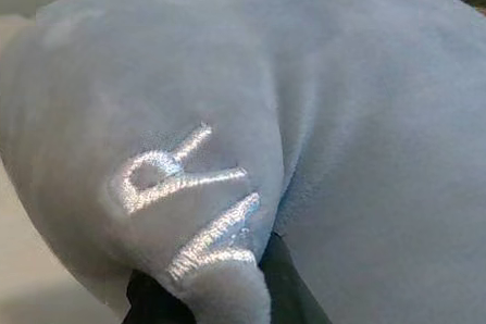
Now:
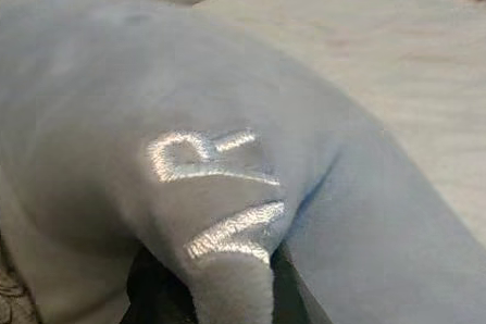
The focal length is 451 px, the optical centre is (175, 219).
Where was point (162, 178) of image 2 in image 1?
moved
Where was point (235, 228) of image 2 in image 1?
moved
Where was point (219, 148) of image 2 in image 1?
moved
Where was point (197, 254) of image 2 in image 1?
moved
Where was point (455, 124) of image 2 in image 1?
hidden
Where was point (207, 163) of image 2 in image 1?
moved
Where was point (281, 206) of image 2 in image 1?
moved
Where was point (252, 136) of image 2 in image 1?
moved
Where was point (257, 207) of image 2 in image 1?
moved
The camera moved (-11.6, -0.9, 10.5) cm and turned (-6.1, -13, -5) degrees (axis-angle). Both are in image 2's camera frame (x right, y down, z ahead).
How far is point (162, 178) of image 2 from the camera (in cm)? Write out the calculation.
Match in image 1: it moved, so can't triangulate
Estimated depth ≈ 7.0 cm
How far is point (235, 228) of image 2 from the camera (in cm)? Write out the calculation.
Match in image 1: it moved, so can't triangulate
Estimated depth ≈ 6.4 cm
